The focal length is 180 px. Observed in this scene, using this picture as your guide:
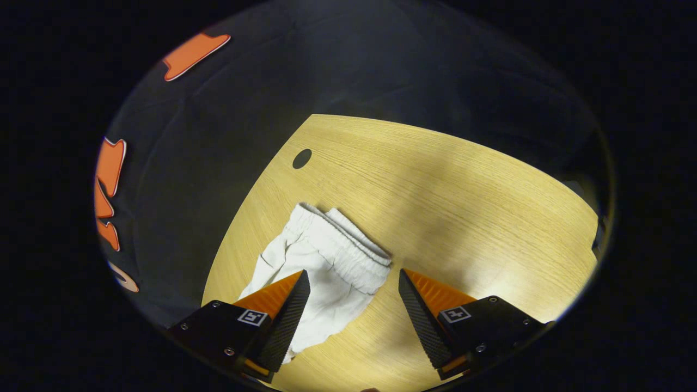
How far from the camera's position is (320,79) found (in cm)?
39.5

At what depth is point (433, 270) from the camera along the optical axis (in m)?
0.160

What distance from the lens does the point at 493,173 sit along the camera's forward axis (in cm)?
16.7

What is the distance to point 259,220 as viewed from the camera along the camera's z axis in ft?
1.193

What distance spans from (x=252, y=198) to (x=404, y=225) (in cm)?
40.5

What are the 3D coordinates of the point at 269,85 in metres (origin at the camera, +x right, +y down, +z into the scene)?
(-0.201, -0.327, 0.313)

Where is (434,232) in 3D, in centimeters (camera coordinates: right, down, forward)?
(9.7, 4.2, 18.0)

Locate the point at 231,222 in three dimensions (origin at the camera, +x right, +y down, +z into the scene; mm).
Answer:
(-366, 79, 446)

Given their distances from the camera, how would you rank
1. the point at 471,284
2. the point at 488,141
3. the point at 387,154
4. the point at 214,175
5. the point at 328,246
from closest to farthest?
1. the point at 471,284
2. the point at 328,246
3. the point at 387,154
4. the point at 214,175
5. the point at 488,141

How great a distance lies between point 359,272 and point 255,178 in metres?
0.435

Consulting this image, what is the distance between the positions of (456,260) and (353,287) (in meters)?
0.118

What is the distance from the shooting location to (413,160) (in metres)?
0.240

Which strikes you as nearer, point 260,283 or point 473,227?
point 473,227

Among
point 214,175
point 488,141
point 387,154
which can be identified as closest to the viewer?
point 387,154

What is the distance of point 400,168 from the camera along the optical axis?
24.4 cm

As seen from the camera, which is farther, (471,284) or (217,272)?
(217,272)

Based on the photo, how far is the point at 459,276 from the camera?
14.2cm

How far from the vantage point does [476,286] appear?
0.125 meters

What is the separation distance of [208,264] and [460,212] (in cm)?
70.5

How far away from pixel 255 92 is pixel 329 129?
0.225 m

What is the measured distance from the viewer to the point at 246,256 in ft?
1.088

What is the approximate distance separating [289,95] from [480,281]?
58.3 cm
